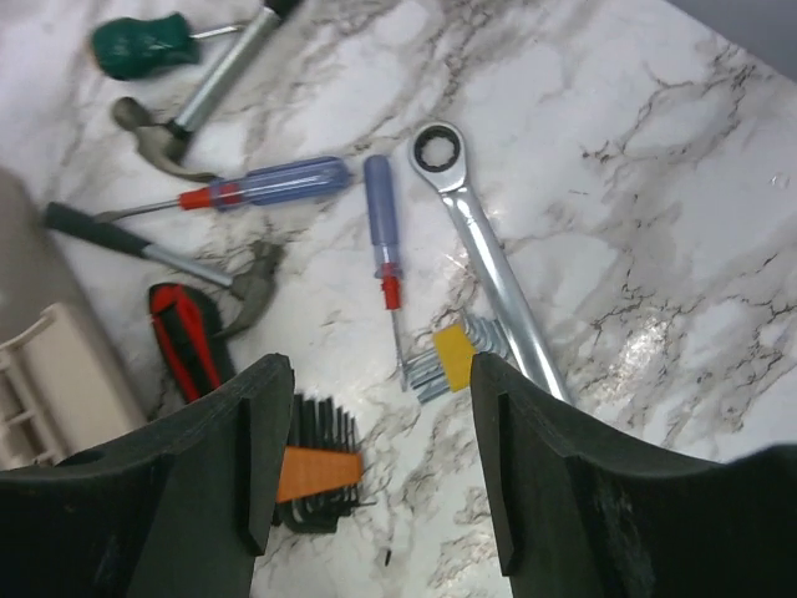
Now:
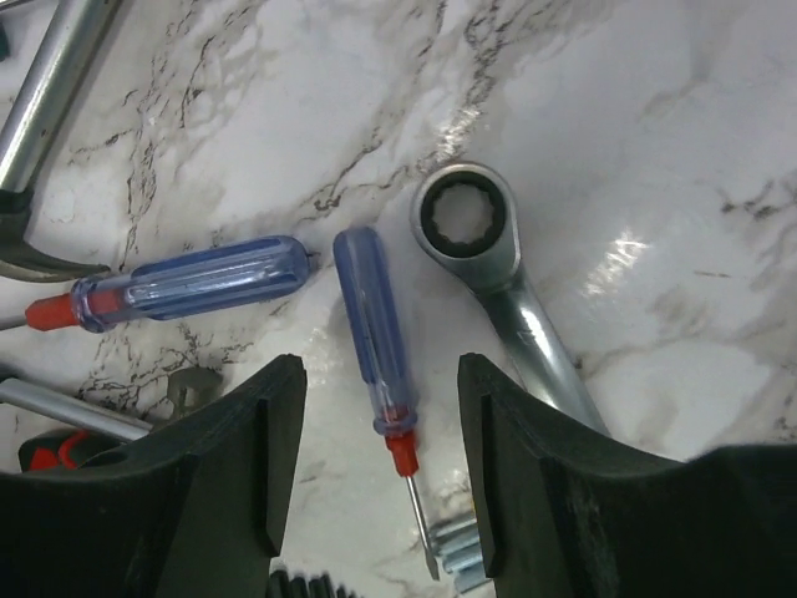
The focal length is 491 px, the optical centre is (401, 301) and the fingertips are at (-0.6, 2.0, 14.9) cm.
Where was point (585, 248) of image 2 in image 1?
[506, 175]
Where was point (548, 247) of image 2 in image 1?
[485, 174]
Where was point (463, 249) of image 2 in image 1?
[435, 169]
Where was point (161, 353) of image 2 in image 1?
[248, 235]
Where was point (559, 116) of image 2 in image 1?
[493, 103]
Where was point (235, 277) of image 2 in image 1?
[306, 177]
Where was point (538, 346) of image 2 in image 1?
[479, 233]
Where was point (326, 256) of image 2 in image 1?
[359, 175]
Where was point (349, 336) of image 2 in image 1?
[366, 219]
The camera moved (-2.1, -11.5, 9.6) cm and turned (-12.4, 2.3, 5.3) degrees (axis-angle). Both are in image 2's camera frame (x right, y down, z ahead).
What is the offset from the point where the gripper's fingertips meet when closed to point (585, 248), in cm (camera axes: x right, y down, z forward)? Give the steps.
Same point in image 1: (506, 175)
Lens distortion: small
Corrected for the turn = (506, 175) rotated by (12.4, -2.3, -5.3) degrees = (476, 45)
Disparity in y = 45 − 248 = -203 px
Pixels from centre = 45 − 301 = -256 px
Depth = (focal length × move down − pixels from centre × move ahead) ÷ disparity = (491 × (-11.5) − (-256) × 9.6) ÷ (-203) = (-5646.5 − (-2457.6)) ÷ (-203) = -3188.9 ÷ (-203) = 15.7 cm
Right of the camera = (x − centre x) × depth ÷ focal length = (585 − 401) × 15.7 ÷ 491 = 5.9 cm
Down from the camera = (y − centre y) × depth ÷ focal length = (248 − 301) × 15.7 ÷ 491 = -1.7 cm
Offset = (right, down, depth) − fingertips = (5.9, -1.7, 15.7) − (-0.6, 2.0, 14.9) = (6.5, -3.7, 0.8) cm
Would closing now pinch that exact spot? no
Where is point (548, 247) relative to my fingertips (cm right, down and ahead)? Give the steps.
Same point in image 1: (485, 174)
Lens distortion: small
Corrected for the turn = (485, 174) rotated by (12.4, -2.3, -5.3) degrees = (453, 46)
Disparity in y = 46 − 247 = -201 px
Pixels from centre = 46 − 301 = -255 px
Depth = (focal length × move down − pixels from centre × move ahead) ÷ disparity = (491 × (-11.5) − (-255) × 9.6) ÷ (-201) = (-5646.5 − (-2448)) ÷ (-201) = -3198.5 ÷ (-201) = 15.9 cm
Right of the camera = (x − centre x) × depth ÷ focal length = (548 − 401) × 15.9 ÷ 491 = 4.8 cm
Down from the camera = (y − centre y) × depth ÷ focal length = (247 − 301) × 15.9 ÷ 491 = -1.7 cm
Offset = (right, down, depth) − fingertips = (4.8, -1.7, 15.9) − (-0.6, 2.0, 14.9) = (5.4, -3.7, 1.0) cm
Would closing now pinch that exact spot? no
